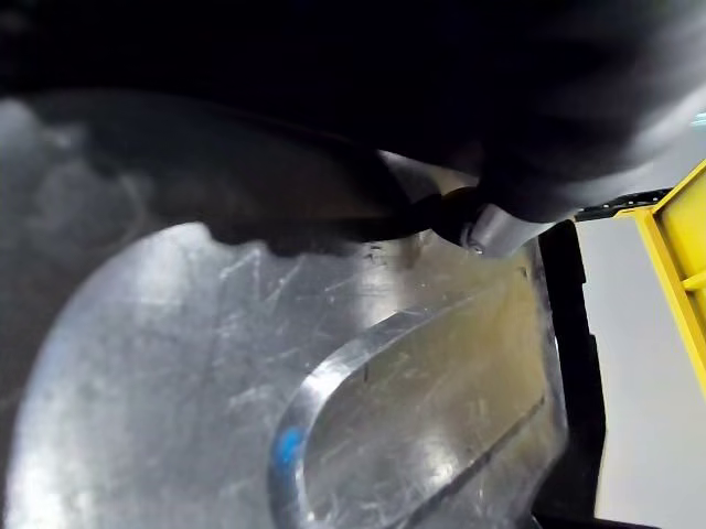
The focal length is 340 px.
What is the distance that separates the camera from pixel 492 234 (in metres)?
0.083

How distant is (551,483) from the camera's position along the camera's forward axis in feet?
0.579

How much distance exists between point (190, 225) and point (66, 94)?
24mm

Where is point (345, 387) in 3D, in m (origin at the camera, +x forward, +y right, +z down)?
(0.084, -0.003, 0.025)

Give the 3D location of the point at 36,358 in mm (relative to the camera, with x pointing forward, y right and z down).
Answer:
(46, -44, 10)

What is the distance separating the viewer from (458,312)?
11.9cm

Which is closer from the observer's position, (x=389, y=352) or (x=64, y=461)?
(x=64, y=461)

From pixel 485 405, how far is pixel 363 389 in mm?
67

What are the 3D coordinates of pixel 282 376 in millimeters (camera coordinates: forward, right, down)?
(72, -16, 19)

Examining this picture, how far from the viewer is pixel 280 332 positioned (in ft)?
0.235

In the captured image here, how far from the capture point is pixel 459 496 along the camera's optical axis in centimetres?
11.7

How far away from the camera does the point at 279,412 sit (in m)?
0.070

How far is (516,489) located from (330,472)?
0.105 meters

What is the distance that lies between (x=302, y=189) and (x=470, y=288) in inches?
3.00

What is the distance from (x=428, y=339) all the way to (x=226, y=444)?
0.065 m

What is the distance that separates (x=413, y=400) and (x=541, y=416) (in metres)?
0.096

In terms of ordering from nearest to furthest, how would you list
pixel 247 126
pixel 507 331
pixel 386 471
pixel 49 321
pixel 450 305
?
pixel 49 321 < pixel 247 126 < pixel 386 471 < pixel 450 305 < pixel 507 331

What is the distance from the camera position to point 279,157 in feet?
0.238

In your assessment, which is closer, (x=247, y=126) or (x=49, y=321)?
(x=49, y=321)

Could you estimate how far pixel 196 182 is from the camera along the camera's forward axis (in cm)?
6.2

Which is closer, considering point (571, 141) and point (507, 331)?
point (571, 141)

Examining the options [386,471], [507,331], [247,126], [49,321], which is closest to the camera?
[49,321]

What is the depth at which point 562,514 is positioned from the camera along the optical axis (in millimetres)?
192
